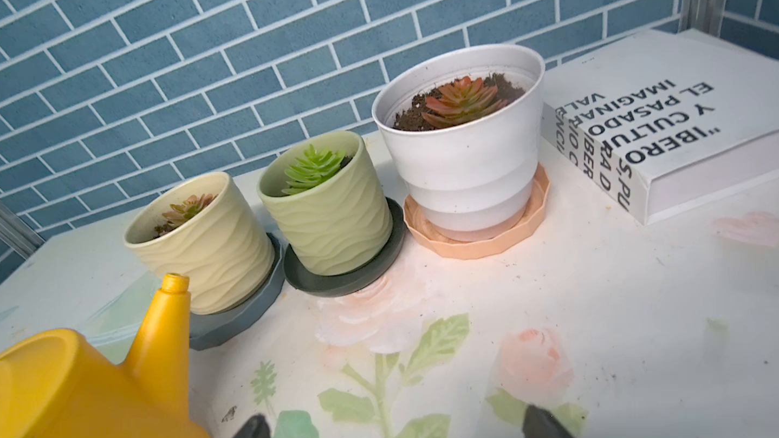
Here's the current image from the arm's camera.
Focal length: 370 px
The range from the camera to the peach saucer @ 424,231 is 0.36 metres.
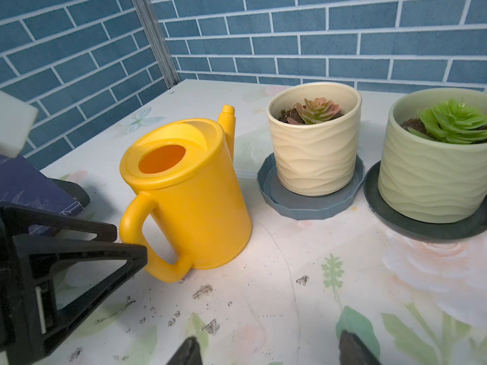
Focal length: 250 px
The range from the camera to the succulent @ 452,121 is 0.23 metres.
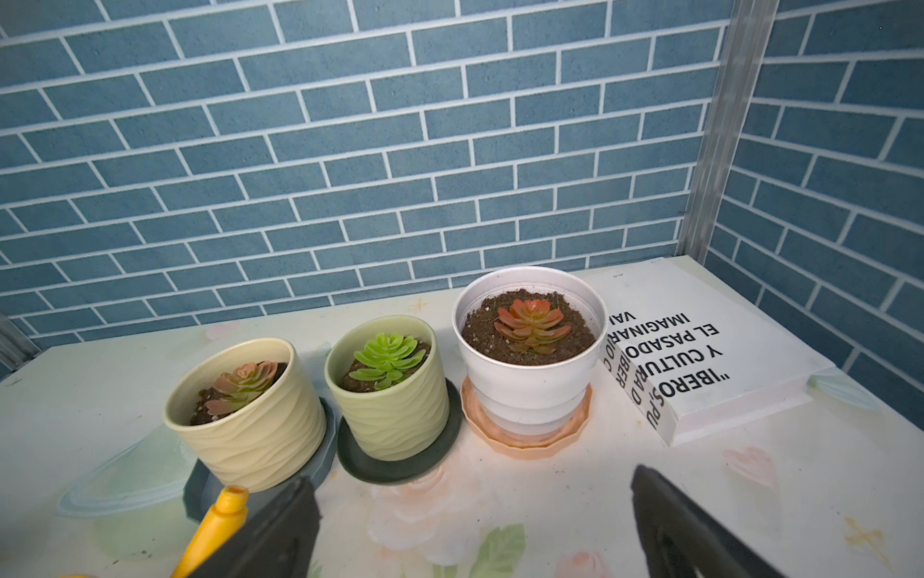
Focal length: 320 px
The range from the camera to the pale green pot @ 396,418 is 0.28 metres.
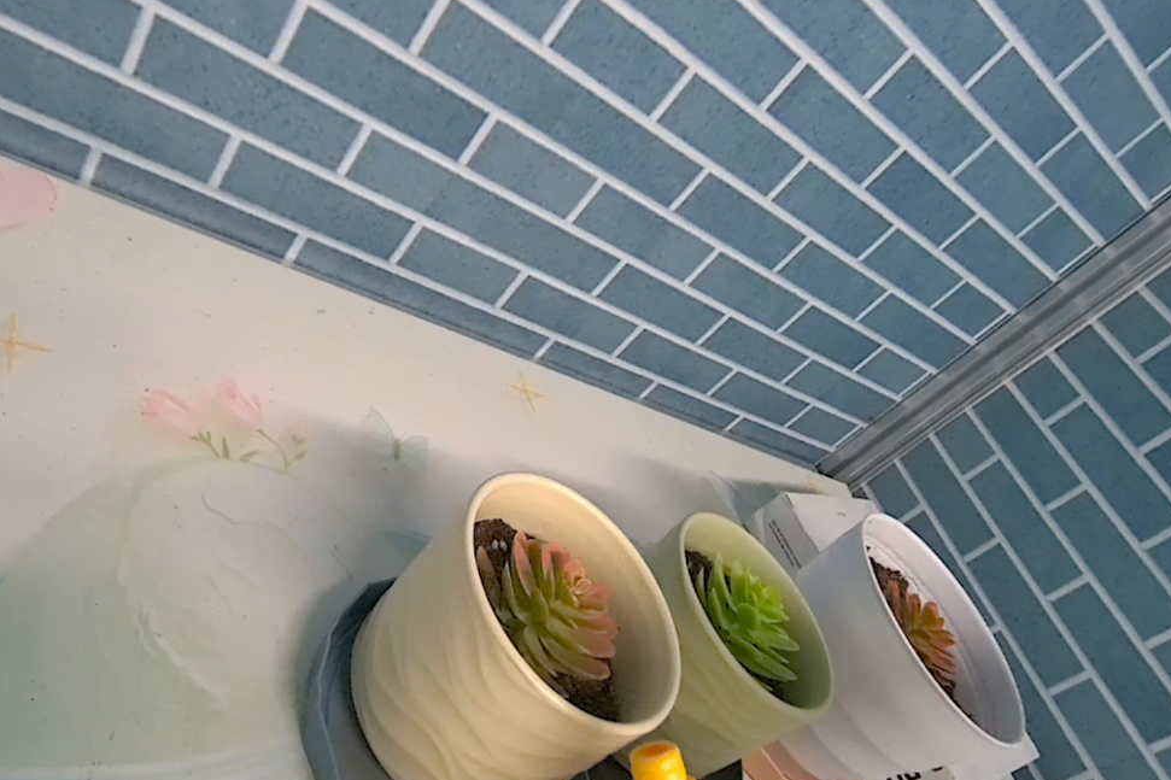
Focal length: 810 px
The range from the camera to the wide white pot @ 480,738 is 0.29 metres.
